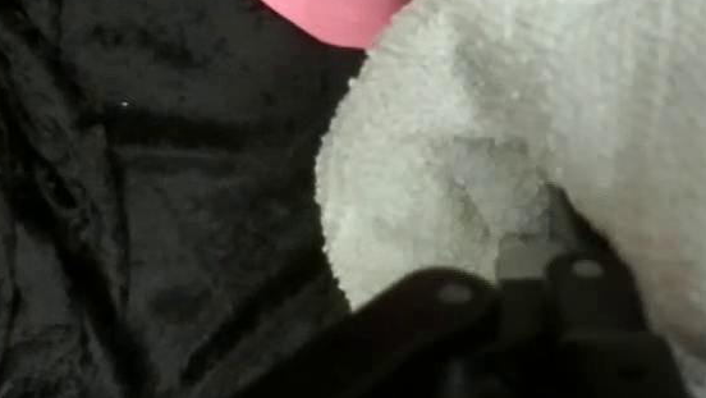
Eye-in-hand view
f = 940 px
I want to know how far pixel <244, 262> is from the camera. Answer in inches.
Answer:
It's roughly 15.1in from the lens.
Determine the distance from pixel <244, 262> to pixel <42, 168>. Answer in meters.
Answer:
It comes to 0.083m.
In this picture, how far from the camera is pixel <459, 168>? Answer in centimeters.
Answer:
About 15.3cm.
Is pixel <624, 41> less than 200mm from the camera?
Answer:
Yes
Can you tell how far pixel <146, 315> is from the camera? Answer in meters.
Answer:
Somewhere near 0.388m.
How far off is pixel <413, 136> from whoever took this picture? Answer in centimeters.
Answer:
The camera is 15.5cm from pixel <413, 136>.
